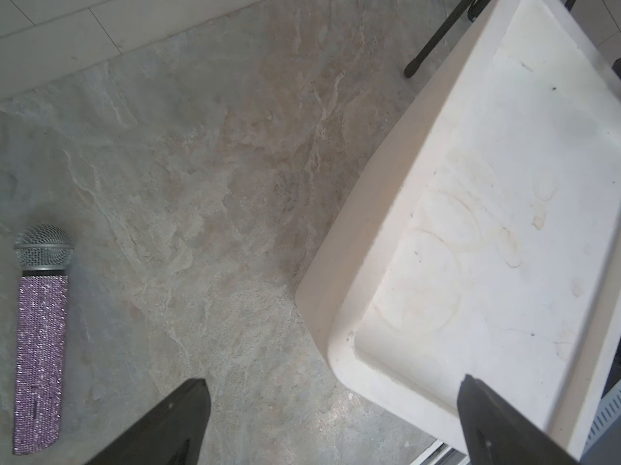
[request] sideways offset the purple microphone near (43, 244) vs gripper
In inches, please. Use a full sentence.
[reply] Relative to the jaws, the side-to-side position of the purple microphone near (43, 244) is 13.0 in to the left.
[request] How far to go forward till I'm level with the purple microphone near (43, 244)? In inches, please. Use a full sentence.
[reply] Along the tool axis, the purple microphone near (43, 244) sits beyond the tool tip by 8.1 in.
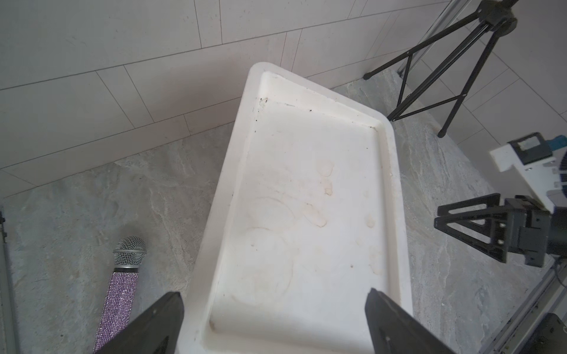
[request] sideways offset the glittery purple microphone near (128, 252) vs gripper
In inches, please. Use a full sentence.
[reply] Relative to the jaws, the side-to-side position of the glittery purple microphone near (128, 252) is 9.8 in to the left.
[request] How far to go forward till I'm level with the glittery purple microphone near (128, 252)? In inches, please. Use a full sentence.
[reply] Along the tool axis, the glittery purple microphone near (128, 252) sits beyond the tool tip by 7.4 in.
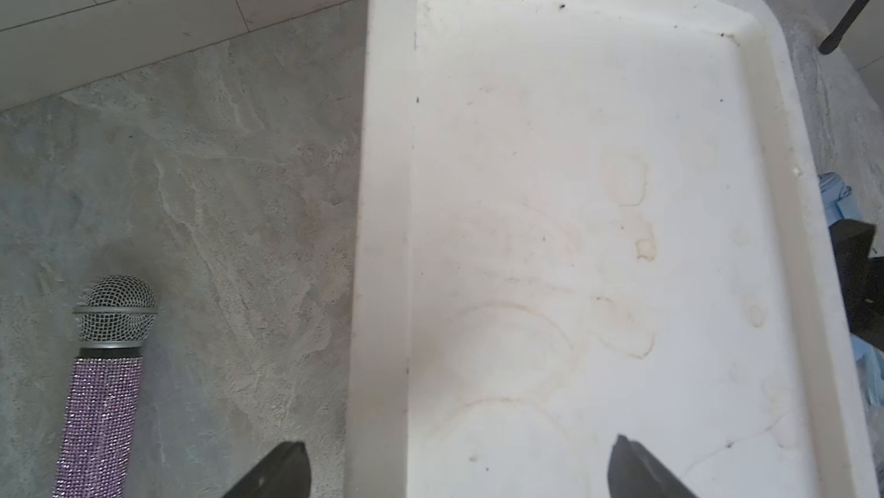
[request] sideways offset the microphone near (117, 308) vs gripper
In inches, please. Use a full sentence.
[reply] Relative to the jaws, the side-to-side position of the microphone near (117, 308) is 9.7 in to the left.
[request] How far to go forward till I'm level with the microphone near (117, 308)? In inches, please. Use a full sentence.
[reply] Along the tool axis, the microphone near (117, 308) sits beyond the tool tip by 6.5 in.
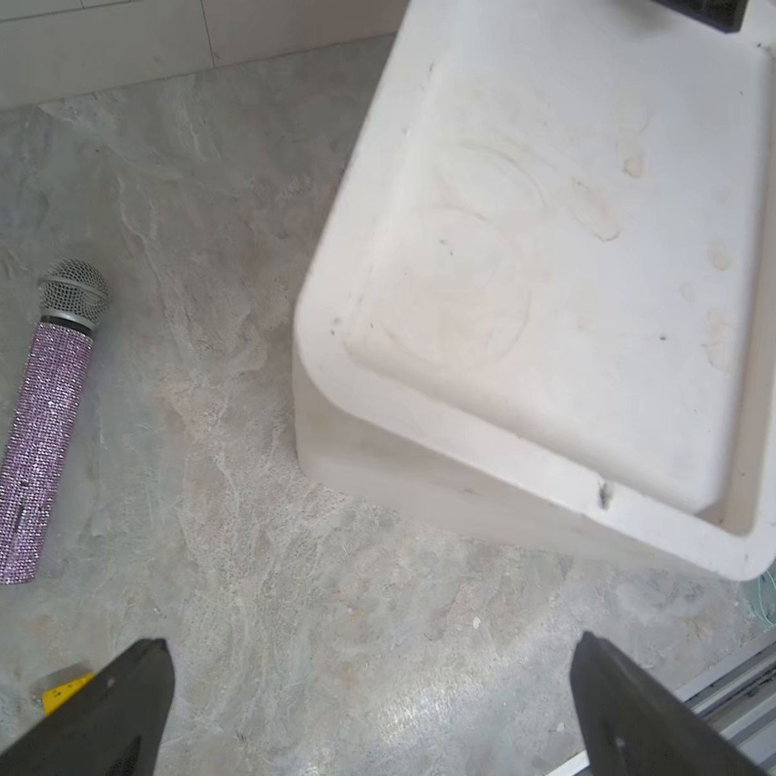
[request] sideways offset the microphone near (70, 289) vs gripper
In inches, please. Use a full sentence.
[reply] Relative to the jaws, the side-to-side position of the microphone near (70, 289) is 9.2 in to the left.
[request] How far to go forward till I'm level with the microphone near (70, 289)? In inches, please. Use a full sentence.
[reply] Along the tool axis, the microphone near (70, 289) sits beyond the tool tip by 10.8 in.
